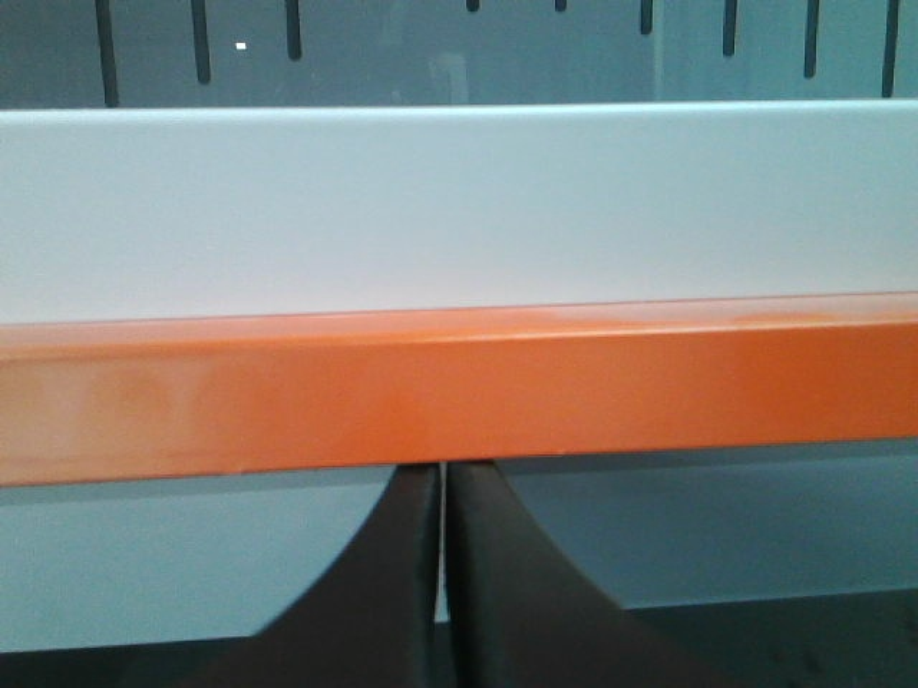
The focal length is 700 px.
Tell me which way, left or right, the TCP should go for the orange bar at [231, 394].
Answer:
Left, no doubt.
